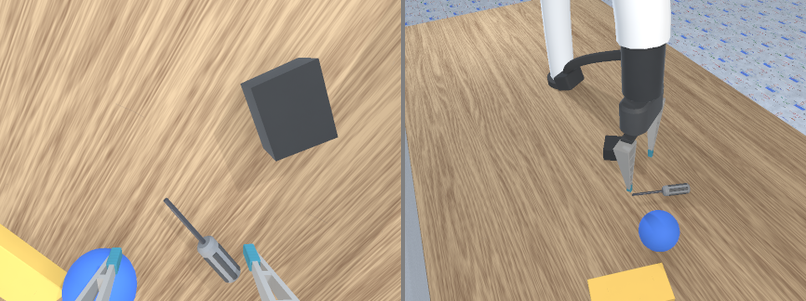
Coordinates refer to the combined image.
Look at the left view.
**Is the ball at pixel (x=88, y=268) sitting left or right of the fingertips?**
I'd say left.

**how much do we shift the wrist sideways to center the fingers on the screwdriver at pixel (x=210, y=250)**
3 cm to the right or so.

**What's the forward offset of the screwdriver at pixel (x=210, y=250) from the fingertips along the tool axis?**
5 cm in the pointing direction.

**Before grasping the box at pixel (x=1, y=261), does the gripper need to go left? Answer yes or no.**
yes

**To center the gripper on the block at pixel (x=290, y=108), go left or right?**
The answer is right.

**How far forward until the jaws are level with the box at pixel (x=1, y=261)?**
That'd be 5 cm.

